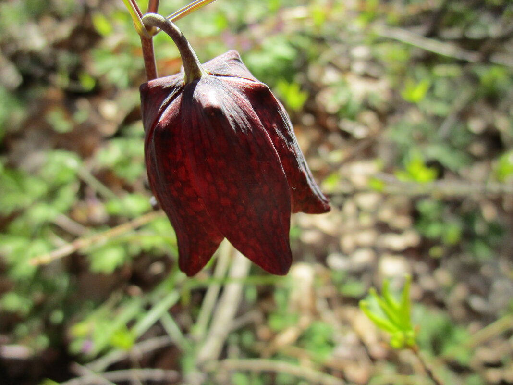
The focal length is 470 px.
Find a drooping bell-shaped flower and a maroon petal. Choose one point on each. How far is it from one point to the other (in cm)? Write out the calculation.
Drooping bell-shaped flower: at (225, 161), depth ≈ 6.9 cm
Maroon petal: at (238, 171), depth ≈ 6.9 cm
Gap in the image plane ≈ 0.2 cm
Depth gap = 6.9 − 6.9 = 0.0 cm
Distance = √(gap in the image plane² + depth gap²) = √(0.2² + 0.0²) = 0.2 cm
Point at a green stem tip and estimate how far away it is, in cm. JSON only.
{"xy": [180, 43], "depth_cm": 6.7}
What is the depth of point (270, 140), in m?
0.071
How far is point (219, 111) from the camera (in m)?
0.069
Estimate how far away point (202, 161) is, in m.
0.070
